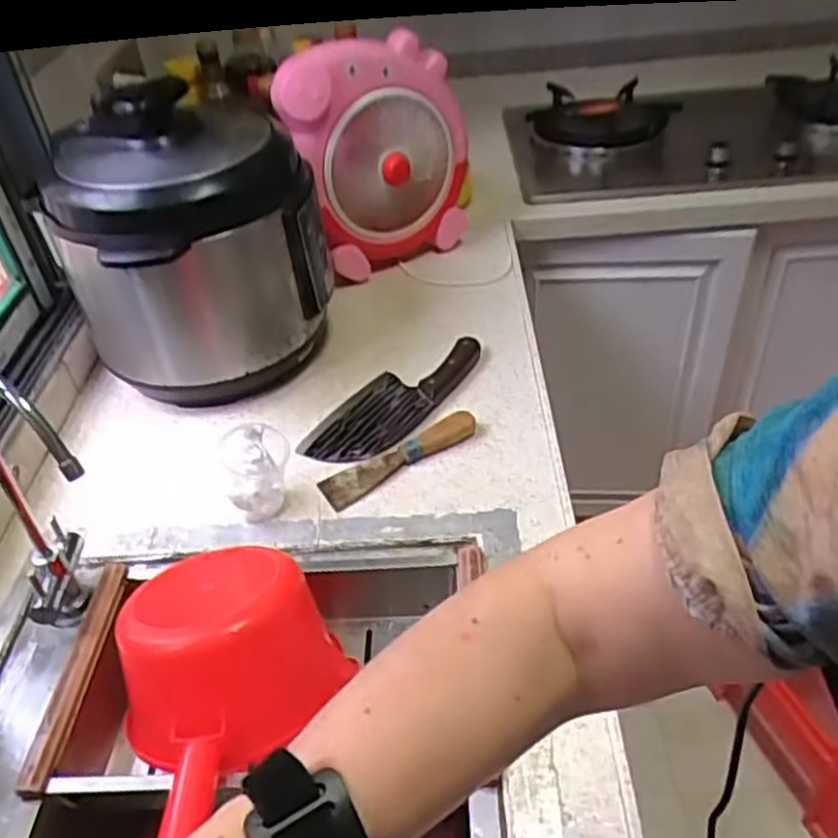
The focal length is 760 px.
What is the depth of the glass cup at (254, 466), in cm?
74.1
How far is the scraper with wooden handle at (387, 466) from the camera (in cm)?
78.9
